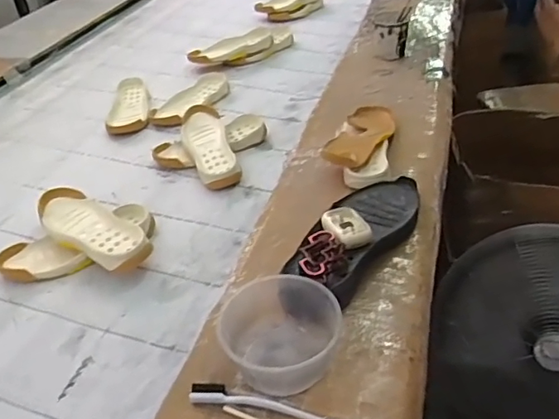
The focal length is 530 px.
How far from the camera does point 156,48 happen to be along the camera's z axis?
1.607 meters

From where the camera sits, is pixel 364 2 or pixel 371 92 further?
pixel 364 2

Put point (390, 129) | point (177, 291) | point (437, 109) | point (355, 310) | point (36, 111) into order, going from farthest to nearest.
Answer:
point (36, 111) → point (437, 109) → point (390, 129) → point (177, 291) → point (355, 310)

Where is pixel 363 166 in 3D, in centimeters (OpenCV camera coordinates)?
(14.6, -7.4, 91.7)

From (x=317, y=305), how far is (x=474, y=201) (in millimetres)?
789

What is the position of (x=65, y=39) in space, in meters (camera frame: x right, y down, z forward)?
(-0.661, -0.525, 1.649)

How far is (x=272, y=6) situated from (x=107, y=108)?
2.402 feet

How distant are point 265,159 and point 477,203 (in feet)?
1.807

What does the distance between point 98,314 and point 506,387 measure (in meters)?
0.945

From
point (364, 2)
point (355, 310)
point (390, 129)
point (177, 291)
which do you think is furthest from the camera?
point (364, 2)

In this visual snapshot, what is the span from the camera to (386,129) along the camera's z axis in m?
0.986

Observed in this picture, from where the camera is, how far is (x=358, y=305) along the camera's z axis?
69.6 cm

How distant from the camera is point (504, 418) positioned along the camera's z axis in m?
1.213

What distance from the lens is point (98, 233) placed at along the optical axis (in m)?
0.843

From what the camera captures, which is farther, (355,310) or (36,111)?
(36,111)

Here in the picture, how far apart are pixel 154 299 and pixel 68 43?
1.146 m

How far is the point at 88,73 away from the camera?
1.470 m

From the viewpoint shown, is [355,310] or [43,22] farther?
[43,22]

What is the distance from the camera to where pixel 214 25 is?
1758 millimetres

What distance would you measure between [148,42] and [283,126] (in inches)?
27.50

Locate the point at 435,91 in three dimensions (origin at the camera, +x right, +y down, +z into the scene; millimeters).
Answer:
(353, -268, 1186)

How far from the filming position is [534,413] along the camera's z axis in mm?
1189

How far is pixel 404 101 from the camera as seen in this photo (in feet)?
3.777
